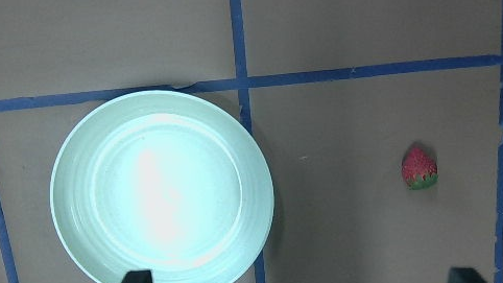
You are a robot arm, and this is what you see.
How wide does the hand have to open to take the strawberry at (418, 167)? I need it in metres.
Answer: 0.030
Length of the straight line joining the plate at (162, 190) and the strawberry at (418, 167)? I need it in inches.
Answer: 9.3
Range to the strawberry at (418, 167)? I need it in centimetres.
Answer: 44.1
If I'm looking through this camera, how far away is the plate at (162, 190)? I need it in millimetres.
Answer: 454
